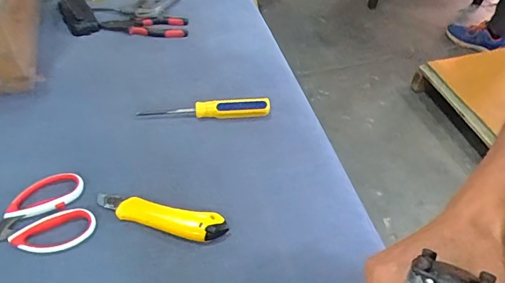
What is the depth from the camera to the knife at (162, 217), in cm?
53.7
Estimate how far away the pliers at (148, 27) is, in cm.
81.2
